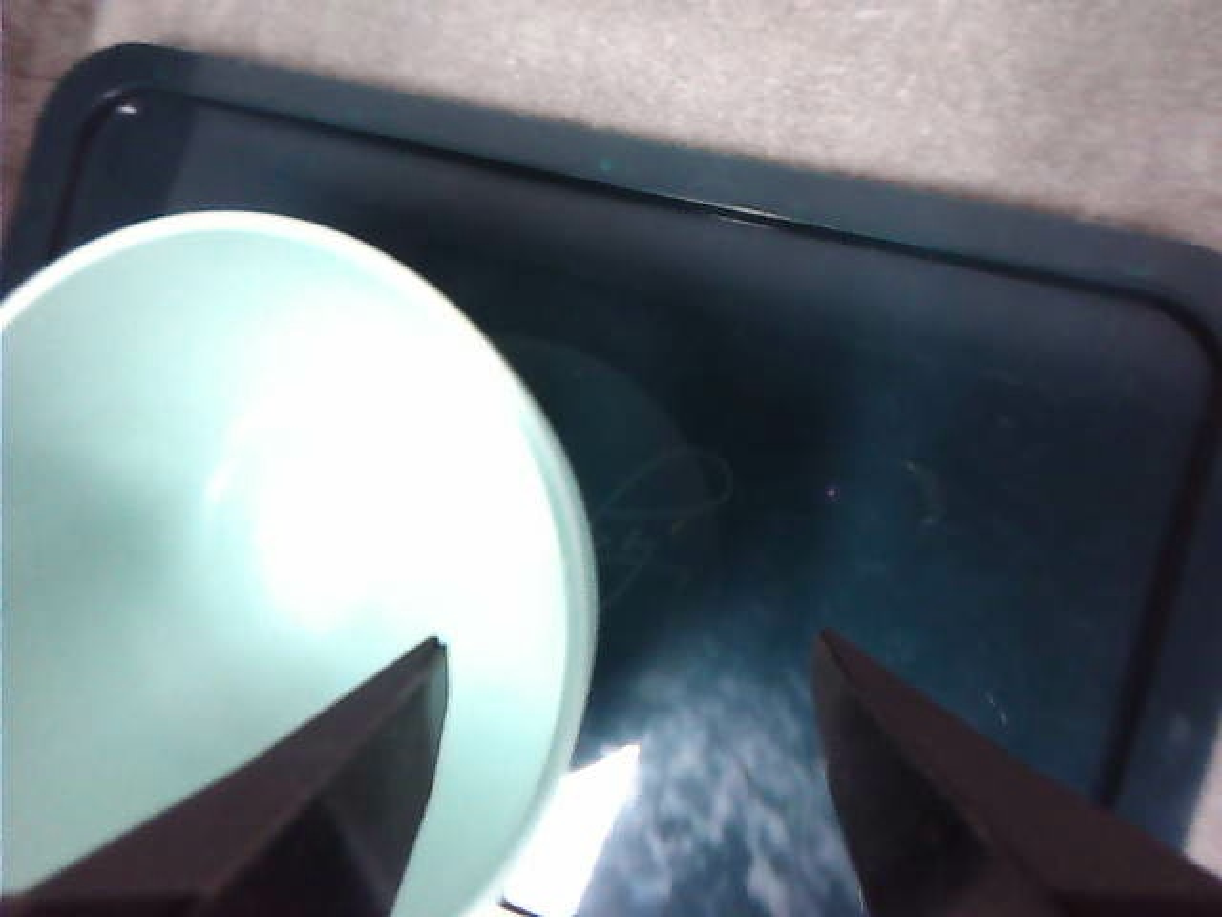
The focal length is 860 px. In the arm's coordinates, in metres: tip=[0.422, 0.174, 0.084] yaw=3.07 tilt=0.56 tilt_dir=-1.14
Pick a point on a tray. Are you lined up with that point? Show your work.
Tray: at (909, 421)
Going straight down, the gripper lands at: (695, 636)
Error right in the picture: about 0.039 m
Error up in the picture: about 0.041 m
Picture right, in the arm's axes = (cos(yaw), sin(yaw)) = (cos(3.07), sin(3.07)) = (-0.997, 0.072)
Picture up, in the arm's axes = (-sin(yaw), cos(yaw)) = (-0.072, -0.997)
Move = error right * picture right + error up * picture up = 0.039 * (-0.997, 0.072) + 0.041 * (-0.072, -0.997) = (-0.042, -0.038) m
Goal = tip + move = (0.422, 0.174) + (-0.042, -0.038) = (0.380, 0.136) m
Length of the move = sqrt((-0.042)^2 + (-0.038)^2) = 0.057 m
Lined up (within 0.02 m)? 0.057 >= 0.02, so no
